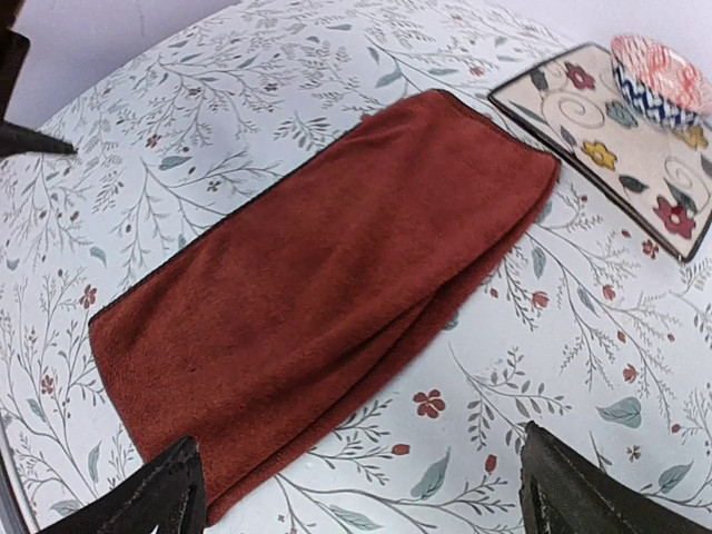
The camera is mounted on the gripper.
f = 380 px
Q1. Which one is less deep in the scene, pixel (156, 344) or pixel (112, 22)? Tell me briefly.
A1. Pixel (156, 344) is the nearer one.

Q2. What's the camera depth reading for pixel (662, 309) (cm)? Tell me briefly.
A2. 20.1 centimetres.

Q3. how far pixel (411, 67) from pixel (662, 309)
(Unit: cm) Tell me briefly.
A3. ~30.4 centimetres

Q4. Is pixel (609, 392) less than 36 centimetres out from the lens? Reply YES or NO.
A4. YES

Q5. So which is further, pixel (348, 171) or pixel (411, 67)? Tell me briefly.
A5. The more distant is pixel (411, 67).

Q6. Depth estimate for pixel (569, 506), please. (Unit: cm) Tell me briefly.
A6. Its depth is about 6.7 centimetres.

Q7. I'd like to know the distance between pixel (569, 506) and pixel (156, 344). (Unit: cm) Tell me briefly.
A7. Estimated: 22.4 centimetres.

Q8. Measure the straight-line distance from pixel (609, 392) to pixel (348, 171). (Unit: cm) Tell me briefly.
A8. Approximately 22.1 centimetres.

